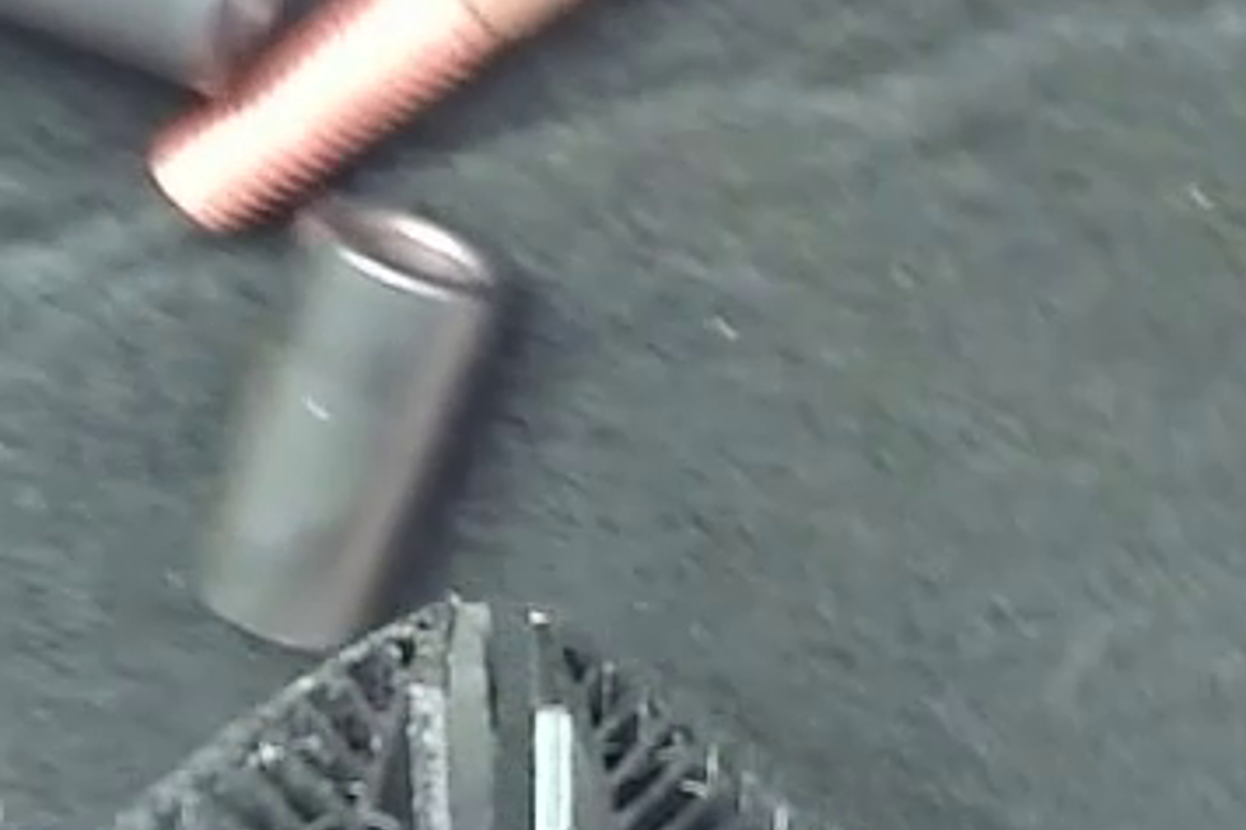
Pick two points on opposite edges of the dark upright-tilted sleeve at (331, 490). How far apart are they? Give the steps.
Real size ≈ 4.3 cm
Edge pixels: (284, 646), (416, 218)
Apparent size = √((416 - 284)² + (646 - 218)²) = 448 px
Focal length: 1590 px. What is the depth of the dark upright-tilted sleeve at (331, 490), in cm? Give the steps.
Depth = focal length · real size / apparent size = 1590 · 4.3 / 448 = 15.3 cm
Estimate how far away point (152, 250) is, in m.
0.147
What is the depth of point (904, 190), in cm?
13.3
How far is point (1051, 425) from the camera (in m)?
0.140
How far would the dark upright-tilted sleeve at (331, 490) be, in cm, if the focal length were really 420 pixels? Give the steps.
Depth = focal length · real size / apparent size = 420 · 4.3 / 448 = 4.0 cm
